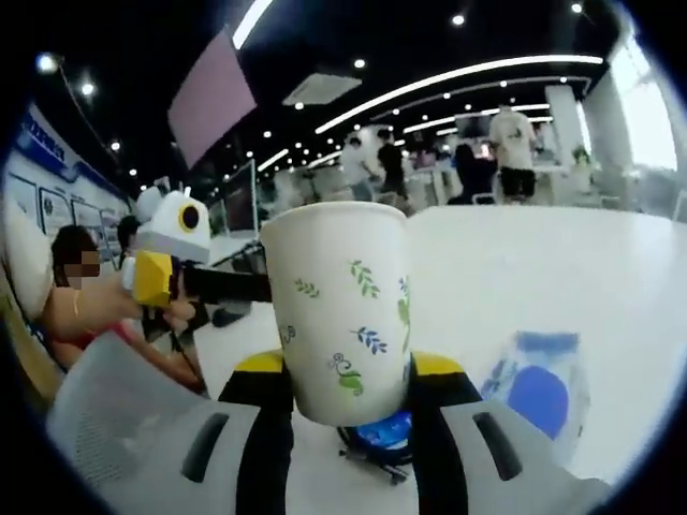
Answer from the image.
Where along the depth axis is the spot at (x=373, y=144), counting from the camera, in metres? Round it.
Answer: 3.6 m
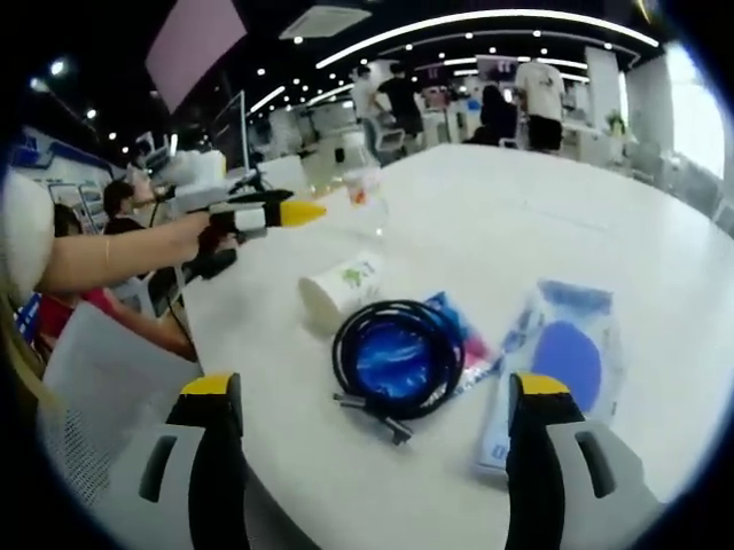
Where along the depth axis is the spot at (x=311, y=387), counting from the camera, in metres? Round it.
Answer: 0.2 m
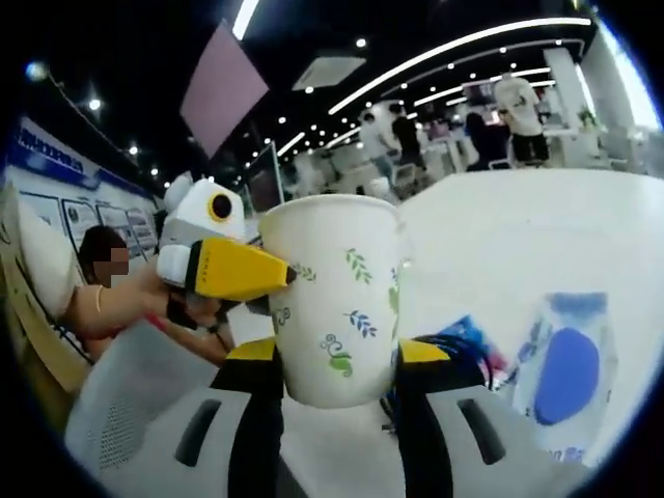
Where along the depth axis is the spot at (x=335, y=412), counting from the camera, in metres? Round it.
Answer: 0.2 m
